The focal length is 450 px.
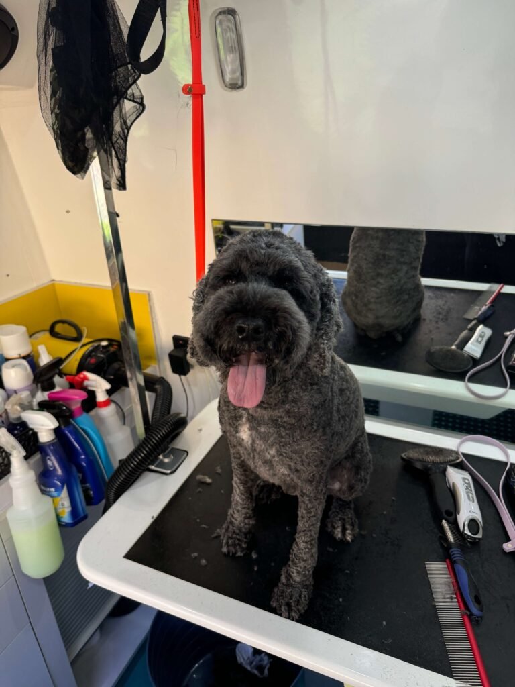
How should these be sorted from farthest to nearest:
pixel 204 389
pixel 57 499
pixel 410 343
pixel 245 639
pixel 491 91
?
pixel 204 389
pixel 410 343
pixel 57 499
pixel 491 91
pixel 245 639

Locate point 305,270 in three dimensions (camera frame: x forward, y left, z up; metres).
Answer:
(0.77, -0.08, 0.13)

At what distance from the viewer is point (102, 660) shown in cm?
144

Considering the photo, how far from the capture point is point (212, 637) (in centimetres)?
139

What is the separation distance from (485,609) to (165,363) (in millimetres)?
1217

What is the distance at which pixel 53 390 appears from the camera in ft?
4.11

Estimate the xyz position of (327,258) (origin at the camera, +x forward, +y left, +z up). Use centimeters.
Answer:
(127, -20, 24)

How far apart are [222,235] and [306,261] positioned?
23.4 inches

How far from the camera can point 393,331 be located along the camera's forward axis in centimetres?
140

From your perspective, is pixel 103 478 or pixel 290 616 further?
pixel 103 478

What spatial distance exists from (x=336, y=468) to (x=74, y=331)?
3.84ft

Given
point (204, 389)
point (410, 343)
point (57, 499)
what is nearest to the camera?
point (57, 499)

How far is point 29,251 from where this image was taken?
1580mm

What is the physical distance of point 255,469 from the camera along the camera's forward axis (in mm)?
917

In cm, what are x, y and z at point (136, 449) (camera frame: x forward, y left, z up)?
(110, 30, -26)

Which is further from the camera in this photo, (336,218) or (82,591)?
(82,591)

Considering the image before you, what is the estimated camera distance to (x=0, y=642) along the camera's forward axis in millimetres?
1048

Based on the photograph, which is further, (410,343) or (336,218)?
(410,343)

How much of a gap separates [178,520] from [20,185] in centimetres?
124

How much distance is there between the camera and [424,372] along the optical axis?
131cm

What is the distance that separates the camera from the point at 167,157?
1.28m

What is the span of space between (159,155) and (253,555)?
107 cm

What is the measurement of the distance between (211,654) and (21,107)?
1.77 meters
